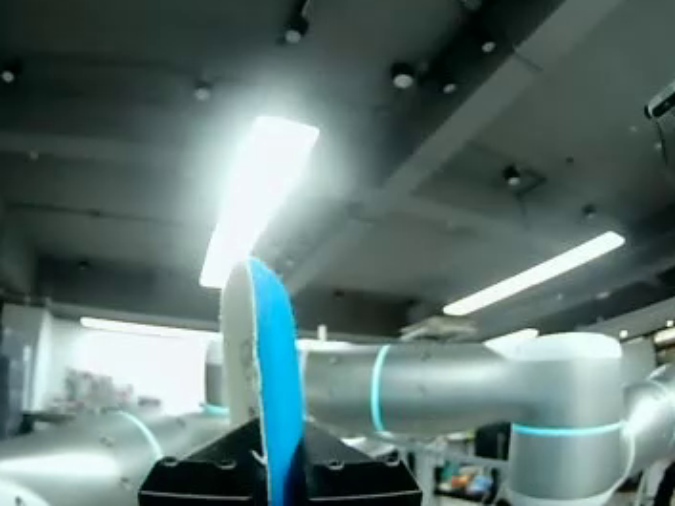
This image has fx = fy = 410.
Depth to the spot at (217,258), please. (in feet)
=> 10.3 feet
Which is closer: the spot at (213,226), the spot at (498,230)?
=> the spot at (498,230)
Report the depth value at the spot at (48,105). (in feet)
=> 7.7 feet
